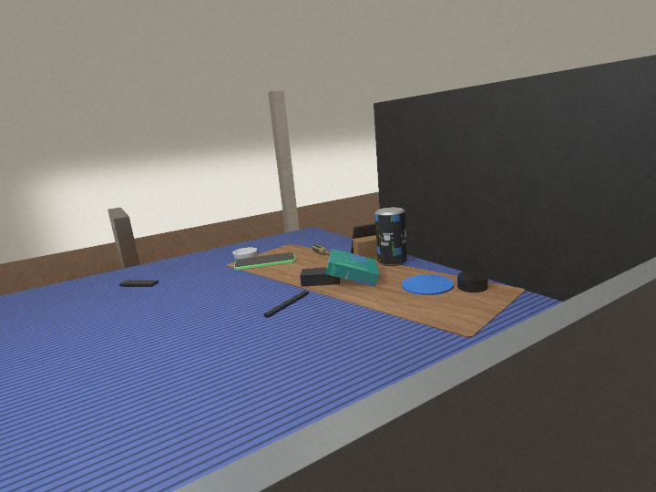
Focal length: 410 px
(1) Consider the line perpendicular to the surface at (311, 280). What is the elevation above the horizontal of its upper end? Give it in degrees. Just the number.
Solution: 1
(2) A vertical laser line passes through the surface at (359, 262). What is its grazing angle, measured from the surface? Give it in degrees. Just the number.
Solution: 71
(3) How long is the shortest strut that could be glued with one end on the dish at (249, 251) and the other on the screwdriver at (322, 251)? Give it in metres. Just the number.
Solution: 0.15
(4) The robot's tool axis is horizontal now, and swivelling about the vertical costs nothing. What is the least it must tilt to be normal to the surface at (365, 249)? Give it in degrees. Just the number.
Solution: 0
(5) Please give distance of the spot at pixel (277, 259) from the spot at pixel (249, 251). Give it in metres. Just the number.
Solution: 0.14
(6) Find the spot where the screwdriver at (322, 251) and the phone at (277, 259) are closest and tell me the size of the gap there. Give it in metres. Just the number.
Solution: 0.05
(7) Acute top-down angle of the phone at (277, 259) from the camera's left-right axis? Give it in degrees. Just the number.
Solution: 9
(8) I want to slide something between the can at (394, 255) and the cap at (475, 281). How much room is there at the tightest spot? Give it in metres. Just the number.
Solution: 0.16
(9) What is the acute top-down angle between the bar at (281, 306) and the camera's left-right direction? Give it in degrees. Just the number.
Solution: 55
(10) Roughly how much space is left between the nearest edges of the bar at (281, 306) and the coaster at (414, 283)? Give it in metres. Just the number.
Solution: 0.18
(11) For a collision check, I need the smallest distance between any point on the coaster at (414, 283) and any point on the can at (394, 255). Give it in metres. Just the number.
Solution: 0.08
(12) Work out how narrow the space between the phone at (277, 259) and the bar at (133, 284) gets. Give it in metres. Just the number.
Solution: 0.17
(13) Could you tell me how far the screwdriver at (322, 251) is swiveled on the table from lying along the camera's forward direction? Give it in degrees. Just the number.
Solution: 28
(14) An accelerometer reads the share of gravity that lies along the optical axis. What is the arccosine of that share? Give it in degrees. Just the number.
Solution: 74
